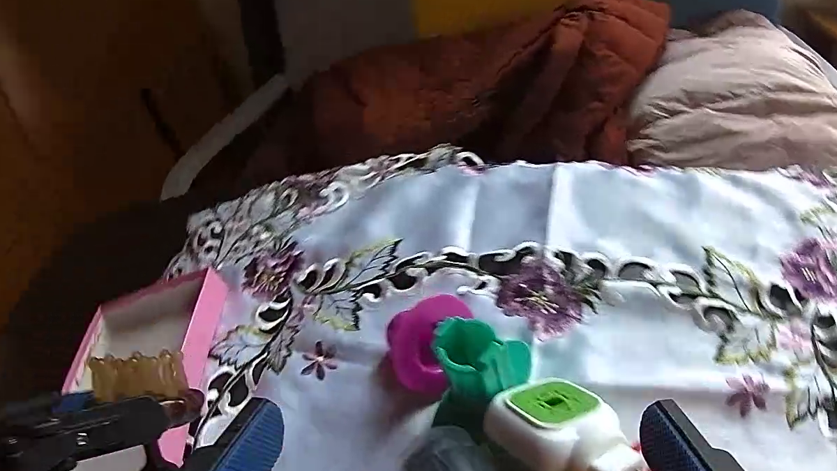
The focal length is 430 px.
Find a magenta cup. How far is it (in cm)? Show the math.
Position in the image: (419, 346)
Edge pixels: (404, 390), (439, 294)
Apparent size = sqrt((439 - 404)**2 + (390 - 294)**2) = 102 px
Physical size ~ 5.8 cm
Distance = focal length * physical size / apparent size = 430 * 5.8 / 102 = 24.5 cm
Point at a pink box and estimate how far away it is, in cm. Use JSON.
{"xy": [151, 318], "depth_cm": 34.9}
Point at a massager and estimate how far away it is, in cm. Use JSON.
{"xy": [137, 377], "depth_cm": 14.6}
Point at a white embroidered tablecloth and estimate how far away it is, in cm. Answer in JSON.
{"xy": [674, 241], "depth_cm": 28.6}
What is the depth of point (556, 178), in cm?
35.0
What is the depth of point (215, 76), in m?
1.220
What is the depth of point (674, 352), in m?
0.230
